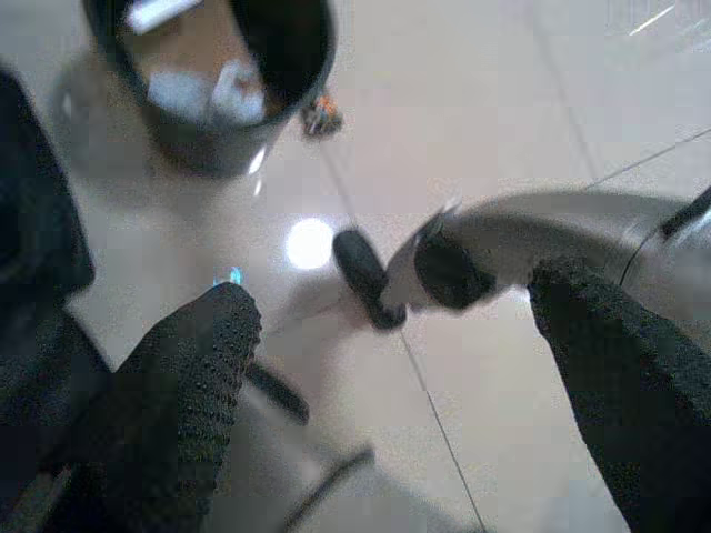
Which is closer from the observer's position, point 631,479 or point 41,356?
point 631,479

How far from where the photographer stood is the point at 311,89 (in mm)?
492

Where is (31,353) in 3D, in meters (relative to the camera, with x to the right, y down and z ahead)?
(-0.347, 0.093, 0.476)

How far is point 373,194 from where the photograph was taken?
2.402 ft

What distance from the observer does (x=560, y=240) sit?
0.908 ft

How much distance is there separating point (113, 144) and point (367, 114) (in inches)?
14.88

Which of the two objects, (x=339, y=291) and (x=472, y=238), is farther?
(x=339, y=291)

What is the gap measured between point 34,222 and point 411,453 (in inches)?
23.63

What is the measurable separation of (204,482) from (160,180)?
0.634 m

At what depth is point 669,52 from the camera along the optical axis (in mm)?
978

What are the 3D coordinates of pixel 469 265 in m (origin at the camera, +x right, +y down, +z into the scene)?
(0.094, 0.000, 0.389)

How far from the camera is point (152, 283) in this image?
0.624 metres

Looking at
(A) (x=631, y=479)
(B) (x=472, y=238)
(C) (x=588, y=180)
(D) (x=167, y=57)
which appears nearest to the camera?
(A) (x=631, y=479)

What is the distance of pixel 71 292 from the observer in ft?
1.906

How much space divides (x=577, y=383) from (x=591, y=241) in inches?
7.55

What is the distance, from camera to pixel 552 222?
0.923 ft

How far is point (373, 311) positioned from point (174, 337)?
615 millimetres

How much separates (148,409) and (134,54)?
1.954 feet

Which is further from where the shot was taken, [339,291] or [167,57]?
[339,291]

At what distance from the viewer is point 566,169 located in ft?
2.848

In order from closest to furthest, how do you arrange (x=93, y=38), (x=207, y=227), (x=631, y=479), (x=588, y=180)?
(x=631, y=479), (x=93, y=38), (x=207, y=227), (x=588, y=180)

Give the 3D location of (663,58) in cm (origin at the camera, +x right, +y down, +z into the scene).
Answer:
(65.8, -44.9, 97.2)

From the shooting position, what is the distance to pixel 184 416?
68mm
